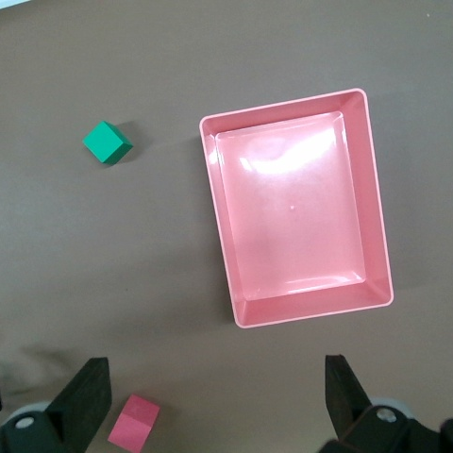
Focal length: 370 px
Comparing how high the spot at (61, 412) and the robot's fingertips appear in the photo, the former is lower.
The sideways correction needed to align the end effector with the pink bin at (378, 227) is 217 mm right.
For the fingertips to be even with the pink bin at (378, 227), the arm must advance 378 mm.
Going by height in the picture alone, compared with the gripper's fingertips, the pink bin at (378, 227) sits higher.
